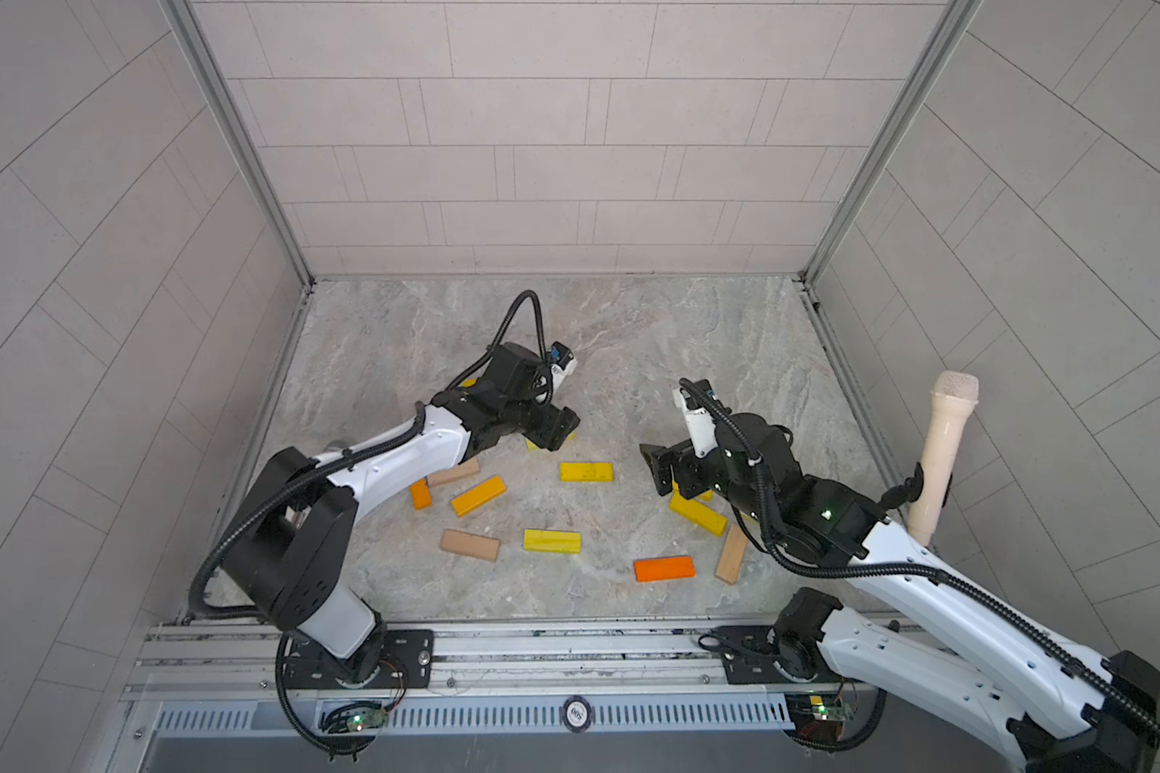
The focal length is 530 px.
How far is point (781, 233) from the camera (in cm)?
118.0
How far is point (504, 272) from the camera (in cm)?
124.9
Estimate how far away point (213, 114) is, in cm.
91.3
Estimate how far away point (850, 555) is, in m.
0.497
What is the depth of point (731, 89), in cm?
93.2
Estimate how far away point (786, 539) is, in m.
0.539
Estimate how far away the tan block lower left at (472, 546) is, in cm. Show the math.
Physical size ≈ 9.8 cm
Edge pixels: (442, 540), (501, 551)
Size in pixels = sqrt((501 - 442)^2 + (551 - 540)^2) = 60 px
Depth = focal length * physical size / size in pixels = 530 * 9.8 / 60 = 86.6 cm
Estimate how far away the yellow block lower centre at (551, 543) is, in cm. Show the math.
Physical size ≈ 9.6 cm
Edge pixels: (521, 543), (581, 543)
Size in pixels = 581 - 521 = 60 px
Depth = focal length * physical size / size in pixels = 530 * 9.6 / 60 = 84.8 cm
